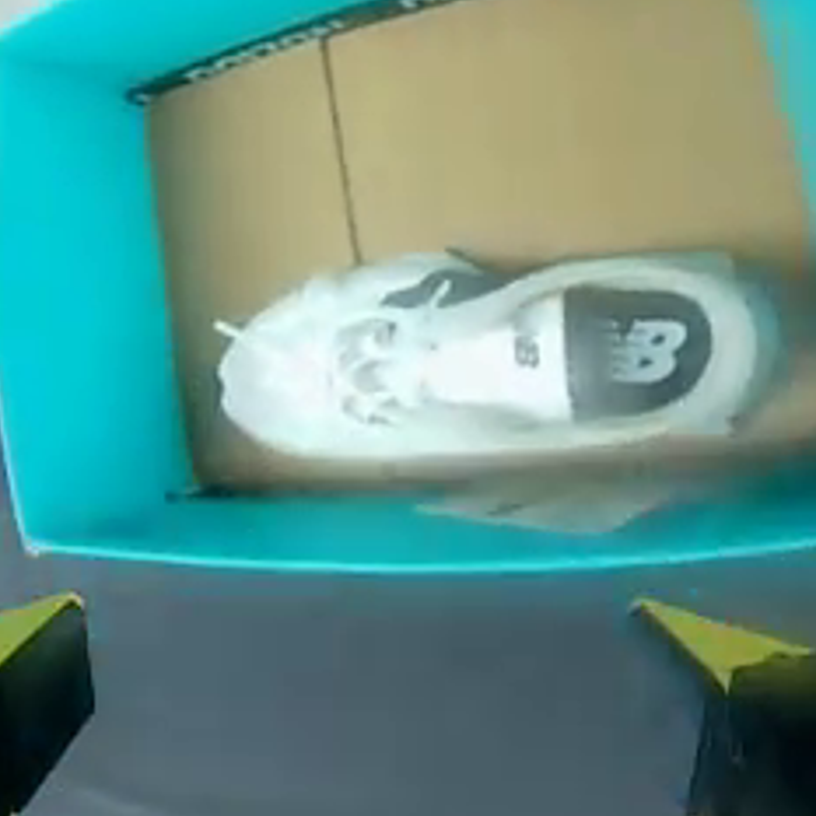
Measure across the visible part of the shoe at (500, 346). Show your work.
Physical size ≈ 7.7 cm
Opposite edges: (498, 275), (504, 453)
Apparent size = √((504 - 498)² + (453 - 275)²) = 178 px
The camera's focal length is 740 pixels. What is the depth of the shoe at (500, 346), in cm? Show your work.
Depth = focal length × physical size / apparent size = 740 × 7.7 / 178 = 32.0 cm
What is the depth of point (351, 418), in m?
0.344
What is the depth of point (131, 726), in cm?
53.3
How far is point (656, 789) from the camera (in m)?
0.364
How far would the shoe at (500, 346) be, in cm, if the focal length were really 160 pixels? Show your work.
Depth = focal length × physical size / apparent size = 160 × 7.7 / 178 = 6.9 cm
